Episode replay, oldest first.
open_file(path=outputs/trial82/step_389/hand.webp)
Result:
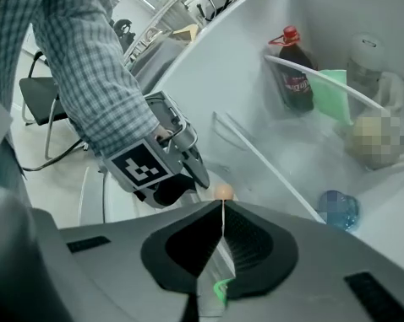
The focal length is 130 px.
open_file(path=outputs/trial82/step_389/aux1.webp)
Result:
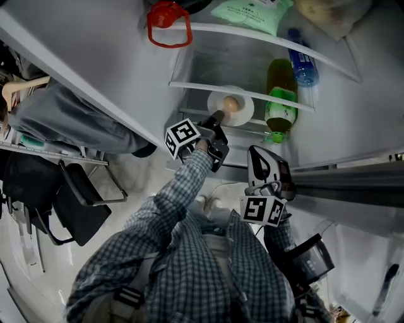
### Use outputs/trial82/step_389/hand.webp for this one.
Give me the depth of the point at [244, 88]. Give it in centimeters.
about 29.2 centimeters

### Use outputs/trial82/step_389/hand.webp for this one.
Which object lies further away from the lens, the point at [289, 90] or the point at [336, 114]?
the point at [289, 90]

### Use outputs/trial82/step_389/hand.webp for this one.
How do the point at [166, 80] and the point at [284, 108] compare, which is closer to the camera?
the point at [166, 80]

